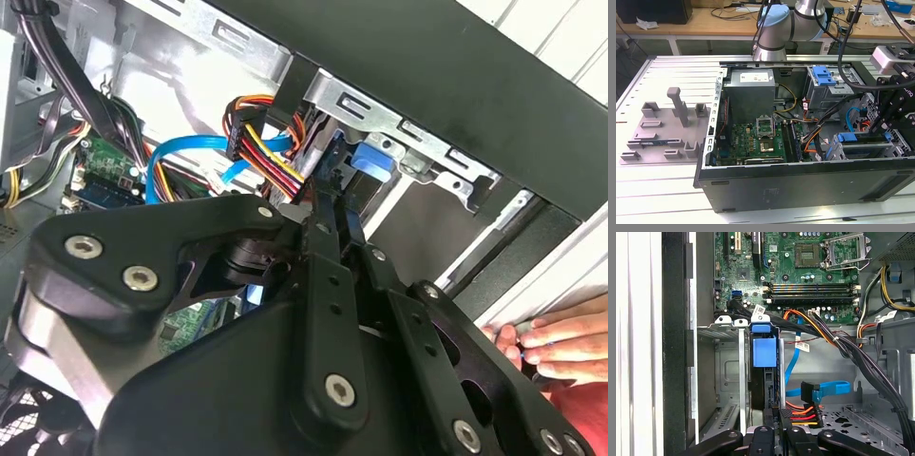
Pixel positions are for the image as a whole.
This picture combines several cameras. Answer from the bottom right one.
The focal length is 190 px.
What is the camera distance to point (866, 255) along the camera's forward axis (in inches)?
11.57

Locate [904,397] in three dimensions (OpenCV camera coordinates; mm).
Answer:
(166, 60, 218)

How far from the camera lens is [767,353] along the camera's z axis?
0.17 metres

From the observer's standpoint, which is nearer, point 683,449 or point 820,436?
point 820,436

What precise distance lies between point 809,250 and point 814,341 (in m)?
0.16

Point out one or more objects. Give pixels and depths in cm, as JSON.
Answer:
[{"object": "disk", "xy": [764, 386], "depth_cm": 17.5}]

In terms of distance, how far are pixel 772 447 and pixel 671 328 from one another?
0.399ft

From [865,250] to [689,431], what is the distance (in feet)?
1.15

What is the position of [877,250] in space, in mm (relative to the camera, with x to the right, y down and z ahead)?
(170, -144, 275)

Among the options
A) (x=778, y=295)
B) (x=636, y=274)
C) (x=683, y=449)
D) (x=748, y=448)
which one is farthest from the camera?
(x=636, y=274)

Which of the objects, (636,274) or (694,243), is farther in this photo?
(636,274)

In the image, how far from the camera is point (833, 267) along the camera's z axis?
31.6 cm

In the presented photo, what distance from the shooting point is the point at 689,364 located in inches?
6.24

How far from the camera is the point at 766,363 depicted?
0.17m

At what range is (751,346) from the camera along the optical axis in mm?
173

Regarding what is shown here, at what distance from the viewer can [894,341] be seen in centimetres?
23.7

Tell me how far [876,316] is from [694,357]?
1.022 ft

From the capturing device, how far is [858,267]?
313mm
